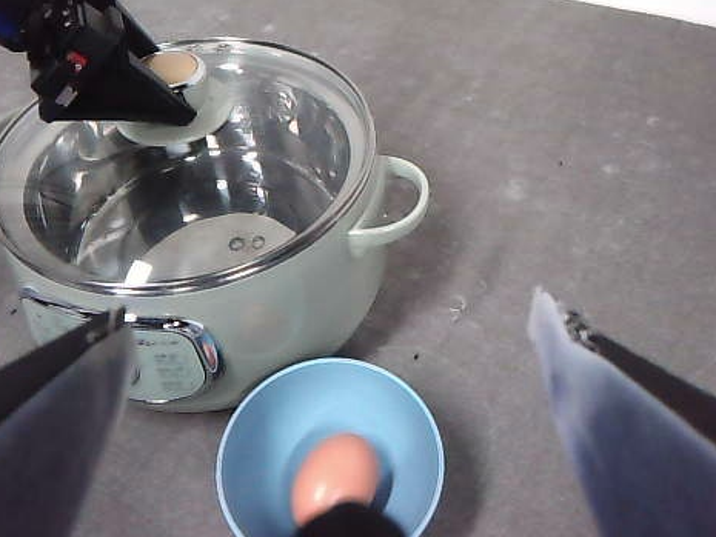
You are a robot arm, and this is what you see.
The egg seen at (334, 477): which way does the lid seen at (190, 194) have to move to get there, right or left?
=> right
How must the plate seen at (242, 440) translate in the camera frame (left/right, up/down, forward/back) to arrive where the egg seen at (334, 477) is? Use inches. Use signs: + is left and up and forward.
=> [-2.0, -0.7, -0.3]
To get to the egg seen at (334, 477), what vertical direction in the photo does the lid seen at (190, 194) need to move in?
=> down
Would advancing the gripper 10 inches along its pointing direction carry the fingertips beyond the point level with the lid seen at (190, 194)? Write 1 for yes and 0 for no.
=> 0
